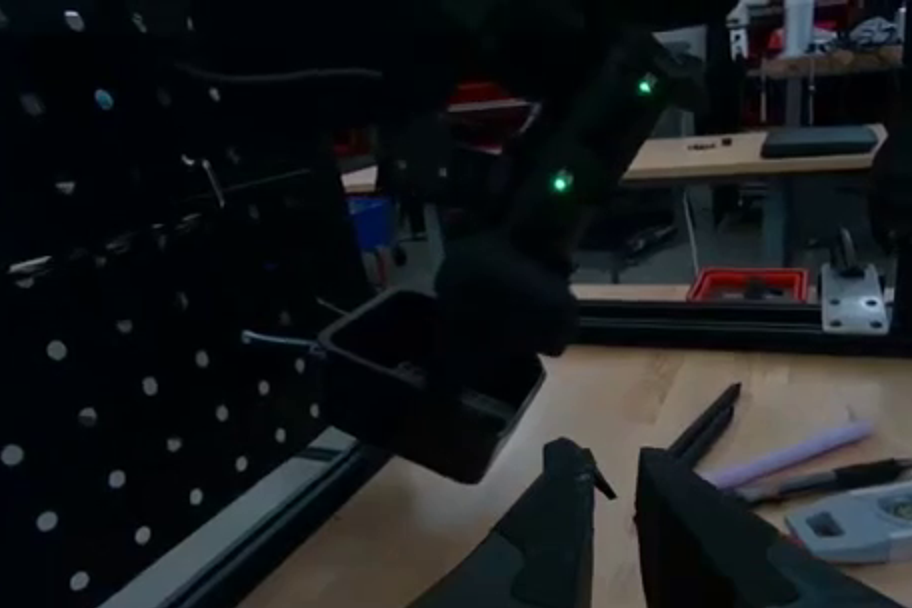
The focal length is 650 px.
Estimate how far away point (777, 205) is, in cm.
201.7
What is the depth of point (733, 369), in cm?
53.7
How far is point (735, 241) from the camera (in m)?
2.884
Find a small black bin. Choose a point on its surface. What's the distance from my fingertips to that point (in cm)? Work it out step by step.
Where the fingertips would meet: pixel (606, 479), depth ~ 11.0 cm
Small black bin: pixel (447, 433), depth ~ 33.8 cm
Forward = object depth - fingertip depth = 33.8 - 11.0 = 22.8 cm
Right of the fingertips ~ -6.2 cm
Down from the fingertips ~ 1.6 cm
Straight-line distance = sqrt(forward**2 + right**2 + down**2) = sqrt(22.8**2 + (-6.2)**2 + 1.6**2) = 23.7 cm
